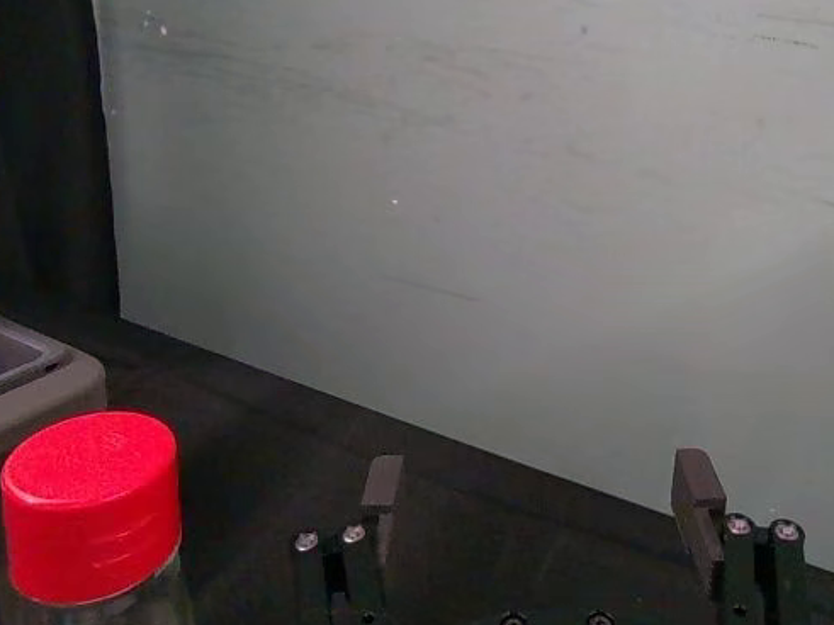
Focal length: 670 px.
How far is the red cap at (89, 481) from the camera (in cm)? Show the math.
Physical size ≈ 3.4 cm
Edge pixels: (84, 415), (99, 598)
Size in the image = √((99 - 84)² + (598 - 415)²) = 184 px
Distance = focal length × physical size / size in the image = 670 × 3.4 / 184 = 12.4 cm
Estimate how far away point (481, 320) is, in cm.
74.5
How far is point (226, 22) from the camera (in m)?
0.752
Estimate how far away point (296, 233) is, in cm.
80.1
